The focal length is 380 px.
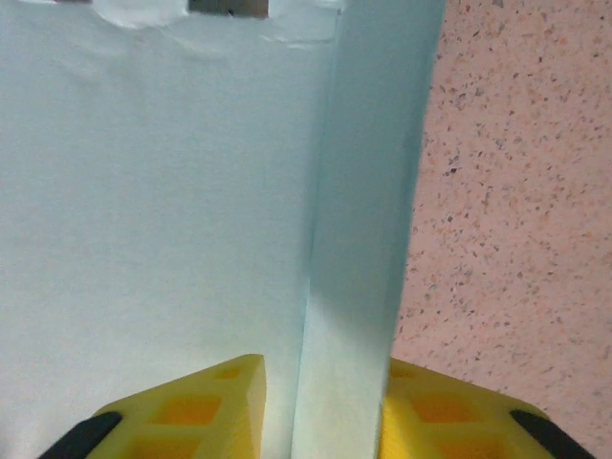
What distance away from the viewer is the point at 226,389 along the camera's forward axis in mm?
72

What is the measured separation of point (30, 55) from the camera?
0.107 meters

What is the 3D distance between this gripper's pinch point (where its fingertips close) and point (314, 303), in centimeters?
5.0

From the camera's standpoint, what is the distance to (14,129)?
0.110m

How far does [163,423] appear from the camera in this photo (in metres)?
0.067

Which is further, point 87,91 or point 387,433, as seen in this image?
point 87,91

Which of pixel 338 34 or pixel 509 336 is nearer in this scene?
pixel 338 34

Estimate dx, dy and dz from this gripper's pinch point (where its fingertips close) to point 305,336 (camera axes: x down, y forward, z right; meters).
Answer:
(0.006, 0.054, -0.002)

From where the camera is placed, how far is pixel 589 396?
0.693 feet

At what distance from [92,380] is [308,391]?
78 mm

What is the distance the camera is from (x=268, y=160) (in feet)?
0.429

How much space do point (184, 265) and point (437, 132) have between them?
4.36 inches

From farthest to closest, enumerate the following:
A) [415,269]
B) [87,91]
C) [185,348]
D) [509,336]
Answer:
[509,336] > [415,269] > [185,348] > [87,91]

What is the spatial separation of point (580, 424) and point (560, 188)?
0.140 meters

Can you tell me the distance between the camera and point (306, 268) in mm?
142

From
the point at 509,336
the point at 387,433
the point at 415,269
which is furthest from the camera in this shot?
the point at 509,336

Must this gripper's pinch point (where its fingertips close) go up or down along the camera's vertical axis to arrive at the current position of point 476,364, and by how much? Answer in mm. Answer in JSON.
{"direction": "down", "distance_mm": 29}

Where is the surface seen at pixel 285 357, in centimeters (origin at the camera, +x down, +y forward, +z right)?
(4.9, 14.7, -0.9)

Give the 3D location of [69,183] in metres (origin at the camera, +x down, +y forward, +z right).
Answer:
(-0.016, 0.117, -0.075)

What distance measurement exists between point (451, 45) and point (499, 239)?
8.7 cm

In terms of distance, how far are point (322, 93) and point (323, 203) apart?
0.039 metres

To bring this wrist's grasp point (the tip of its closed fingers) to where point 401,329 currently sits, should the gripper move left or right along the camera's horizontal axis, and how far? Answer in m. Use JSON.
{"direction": "right", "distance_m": 0.039}

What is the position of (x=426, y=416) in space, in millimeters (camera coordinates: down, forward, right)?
(34, 69, 22)

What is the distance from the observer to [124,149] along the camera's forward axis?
0.390 feet

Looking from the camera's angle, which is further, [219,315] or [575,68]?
[575,68]

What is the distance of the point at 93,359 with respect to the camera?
12.8 cm

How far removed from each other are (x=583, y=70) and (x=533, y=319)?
120 millimetres
